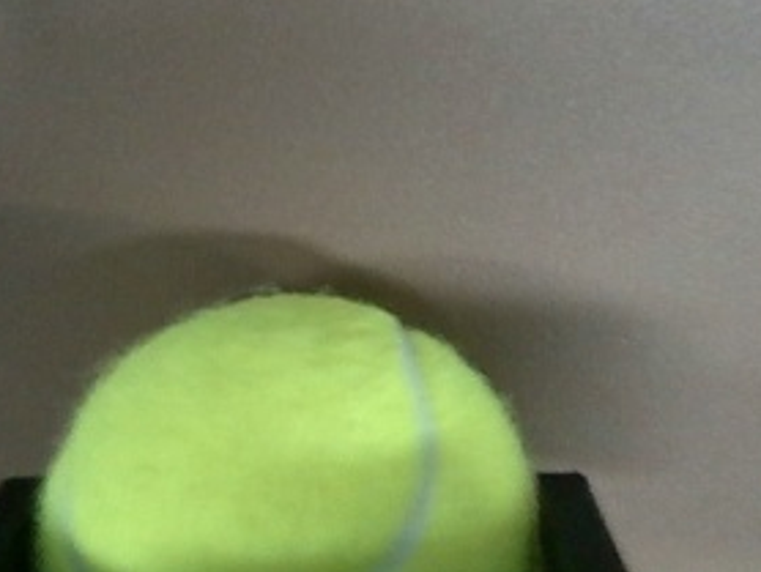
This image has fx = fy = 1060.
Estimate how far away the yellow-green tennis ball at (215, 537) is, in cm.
13.3
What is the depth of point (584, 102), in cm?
15.6
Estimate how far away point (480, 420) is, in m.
0.138
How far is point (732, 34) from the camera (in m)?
0.154
